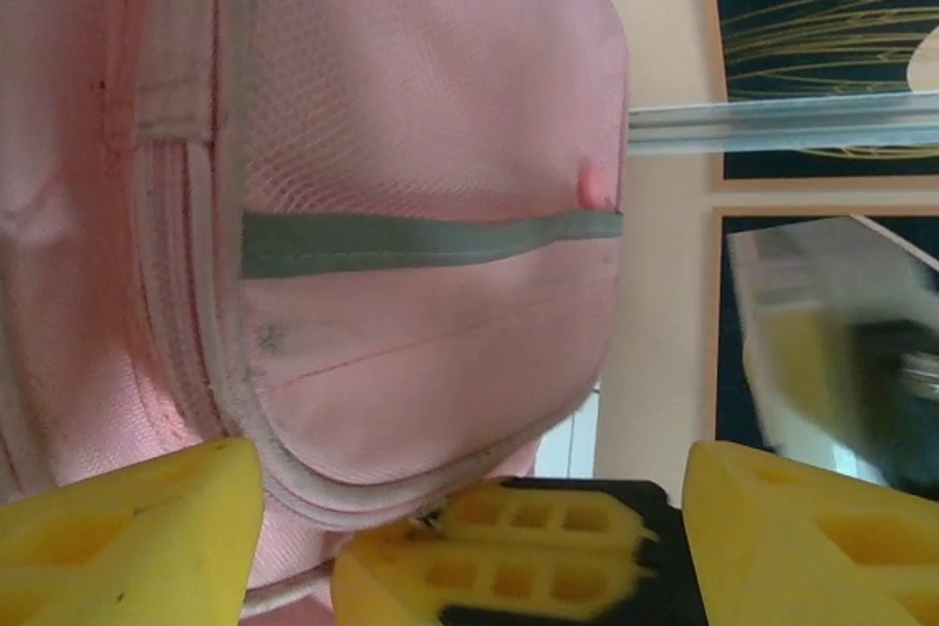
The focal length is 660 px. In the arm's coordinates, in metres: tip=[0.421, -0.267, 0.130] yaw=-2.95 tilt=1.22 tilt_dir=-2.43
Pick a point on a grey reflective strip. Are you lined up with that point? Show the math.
Grey reflective strip: at (312, 242)
Where the gripper would land, going straight down: (295, 446)
Offset right in the image ≈ 0.002 m
Offset up in the image ≈ 0.032 m
Image right, in the arm's axes = (cos(yaw), sin(yaw)) = (cos(-2.95), sin(-2.95)) = (-0.982, -0.190)
Image up, in the arm's axes = (-sin(yaw), cos(yaw)) = (0.190, -0.982)
Move = offset right · image right + offset up · image up = 0.002 · (-0.982, -0.190) + 0.032 · (0.190, -0.982) = (0.004, -0.032) m
Target = tip + move = (0.421, -0.267) + (0.004, -0.032) = (0.425, -0.299) m
Length of the move = √(0.004² + (-0.032)²) = 0.032 m
Lined up (within 0.02 m)? 0.032 ≥ 0.02, so no
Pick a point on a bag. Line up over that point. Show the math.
Bag: at (284, 93)
Where the gripper would land, going straight down: (295, 446)
Offset right in the image ≈ -0.005 m
Offset up in the image ≈ 0.056 m
Image right, in the arm's axes = (cos(yaw), sin(yaw)) = (cos(-2.95), sin(-2.95)) = (-0.982, -0.190)
Image up, in the arm's axes = (-sin(yaw), cos(yaw)) = (0.190, -0.982)
Move = offset right · image right + offset up · image up = -0.005 · (-0.982, -0.190) + 0.056 · (0.190, -0.982) = (0.016, -0.054) m
Target = tip + move = (0.421, -0.267) + (0.016, -0.054) = (0.437, -0.321) m
Length of the move = √(0.016² + (-0.054)²) = 0.056 m
Already lined up (within 0.02 m)? 0.056 ≥ 0.02, so no
